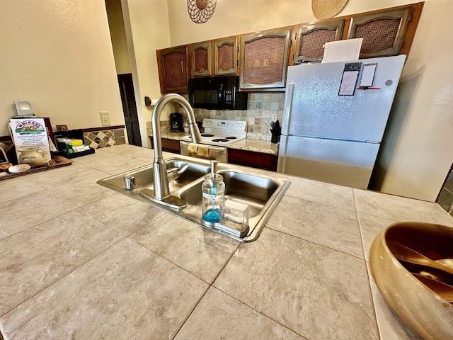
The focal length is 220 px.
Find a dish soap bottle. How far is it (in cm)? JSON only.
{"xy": [212, 196], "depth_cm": 60.6}
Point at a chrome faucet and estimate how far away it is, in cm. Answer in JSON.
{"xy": [158, 159], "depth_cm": 66.4}
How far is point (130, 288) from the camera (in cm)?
42.1
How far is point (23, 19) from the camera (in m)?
0.892
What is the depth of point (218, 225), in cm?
54.9
